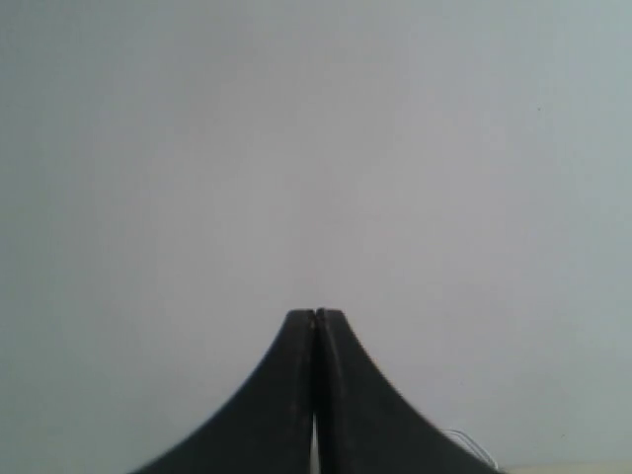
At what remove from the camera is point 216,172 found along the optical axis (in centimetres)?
65.1

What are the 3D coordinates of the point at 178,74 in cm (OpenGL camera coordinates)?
(-17.8, 18.4, -64.1)

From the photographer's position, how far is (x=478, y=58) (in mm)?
678

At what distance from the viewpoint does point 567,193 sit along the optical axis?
2.299ft

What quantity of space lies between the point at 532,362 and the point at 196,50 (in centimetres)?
64.1

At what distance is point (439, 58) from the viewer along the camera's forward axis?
2.209 ft

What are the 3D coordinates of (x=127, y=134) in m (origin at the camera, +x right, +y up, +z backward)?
(-0.243, 0.105, -0.639)

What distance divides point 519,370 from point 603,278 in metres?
0.181

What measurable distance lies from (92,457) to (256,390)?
0.694 meters

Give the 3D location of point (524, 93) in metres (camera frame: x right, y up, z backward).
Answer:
(0.295, 0.171, -0.687)

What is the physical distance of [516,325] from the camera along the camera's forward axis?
70.5cm

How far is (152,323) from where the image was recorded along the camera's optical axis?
649 millimetres

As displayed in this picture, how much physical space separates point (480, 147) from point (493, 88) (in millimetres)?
84

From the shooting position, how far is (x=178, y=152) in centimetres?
64.5

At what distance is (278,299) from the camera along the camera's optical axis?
2.189 ft

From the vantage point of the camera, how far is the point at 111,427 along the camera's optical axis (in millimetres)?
645

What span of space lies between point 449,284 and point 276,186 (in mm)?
282

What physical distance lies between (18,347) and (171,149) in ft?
1.050
